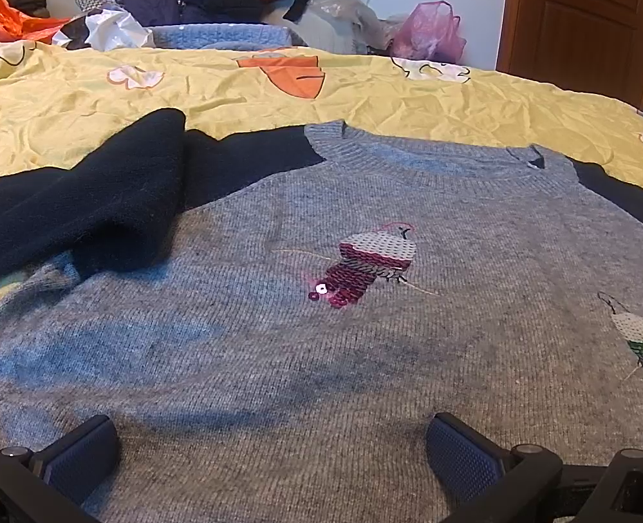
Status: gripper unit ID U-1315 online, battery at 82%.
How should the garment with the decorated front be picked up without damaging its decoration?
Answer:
Grasp it gently by the plain fabric, avoiding the sequins and loose threads.
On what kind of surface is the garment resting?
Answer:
It is resting on a yellow patterned cloth that appears to be a bed covering.
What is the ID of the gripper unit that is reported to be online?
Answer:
The gripper unit ID is U-1315.
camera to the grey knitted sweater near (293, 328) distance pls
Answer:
17.5cm.
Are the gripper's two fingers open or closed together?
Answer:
Open, with a gap between them
